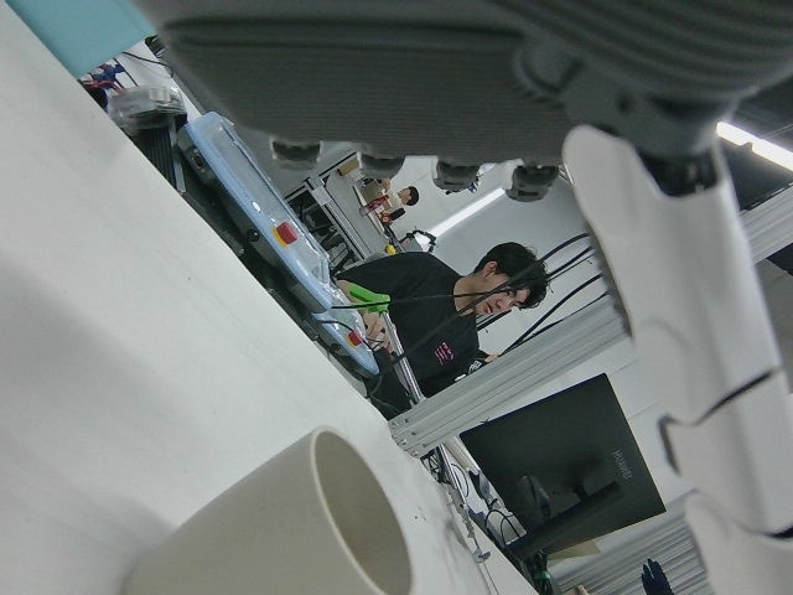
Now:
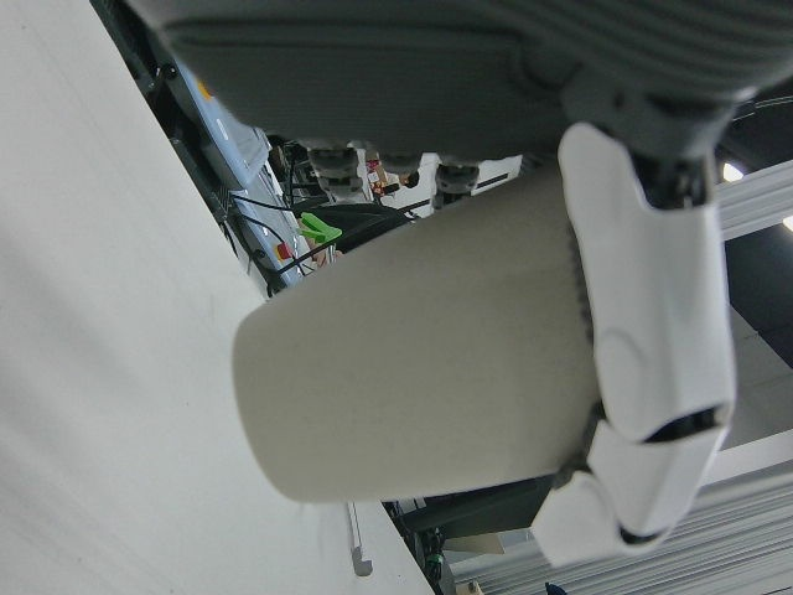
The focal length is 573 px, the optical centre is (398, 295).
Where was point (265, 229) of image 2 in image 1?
[336, 325]
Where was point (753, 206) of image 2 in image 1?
[774, 232]
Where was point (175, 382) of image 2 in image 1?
hidden
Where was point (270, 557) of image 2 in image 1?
out of view
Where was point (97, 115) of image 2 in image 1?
[242, 317]
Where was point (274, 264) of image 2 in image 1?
[350, 352]
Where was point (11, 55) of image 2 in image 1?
[193, 307]
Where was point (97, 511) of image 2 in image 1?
out of view
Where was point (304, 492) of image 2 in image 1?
out of view
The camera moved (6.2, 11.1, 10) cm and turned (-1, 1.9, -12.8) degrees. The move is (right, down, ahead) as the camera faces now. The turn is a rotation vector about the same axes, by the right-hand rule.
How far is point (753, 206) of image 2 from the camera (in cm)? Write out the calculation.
Match in image 1: (774, 232)
Lens distortion: small
Without the rotation = (774, 232) rotated by (1, -1.9, 12.8) degrees = (753, 305)
Disparity in y = 305 - 206 = 99 px
Pixels from centre = 305 - 295 = 10 px
Depth = (focal length * move down - pixels from centre * move ahead) / disparity = (573 * 11.1 - 10 * 10) / 99 = (6360.3 - 100) / 99 = 6260.3 / 99 = 63.2 cm
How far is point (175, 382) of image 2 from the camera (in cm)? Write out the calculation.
Match in image 1: hidden, so can't triangulate
Estimated depth: about 41.6 cm
